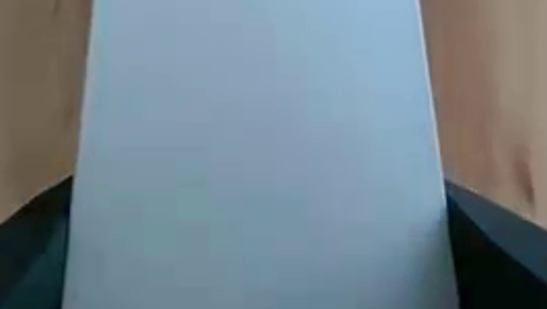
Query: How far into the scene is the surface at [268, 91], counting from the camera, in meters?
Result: 0.088 meters
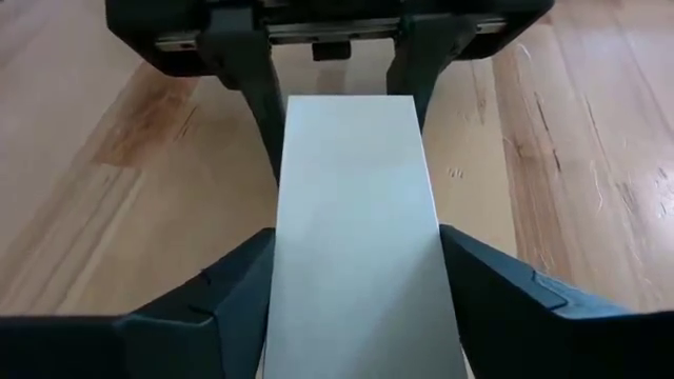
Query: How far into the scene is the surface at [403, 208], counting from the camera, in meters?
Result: 0.100 meters
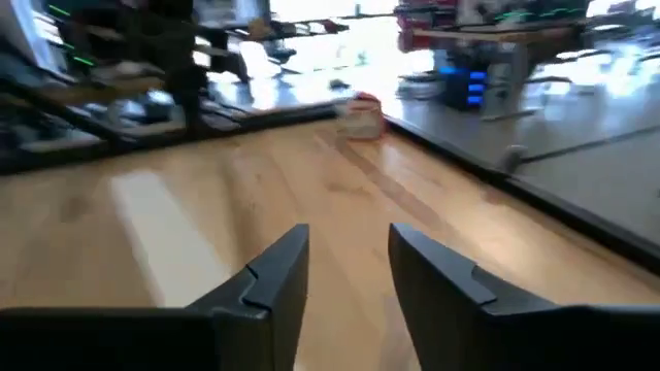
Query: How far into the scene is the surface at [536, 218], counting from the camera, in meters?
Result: 0.369 meters
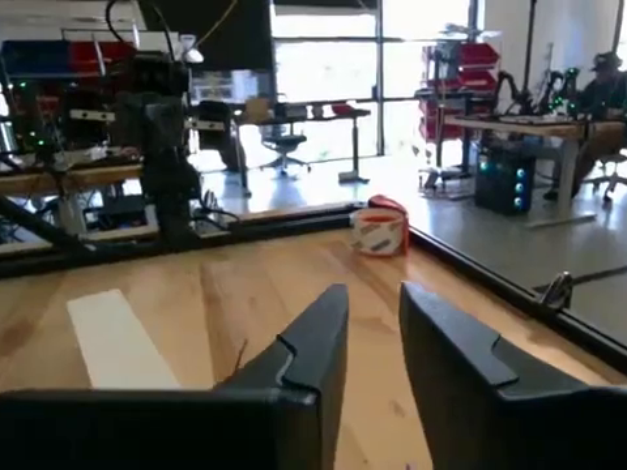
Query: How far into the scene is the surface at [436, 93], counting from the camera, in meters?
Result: 3.735 meters
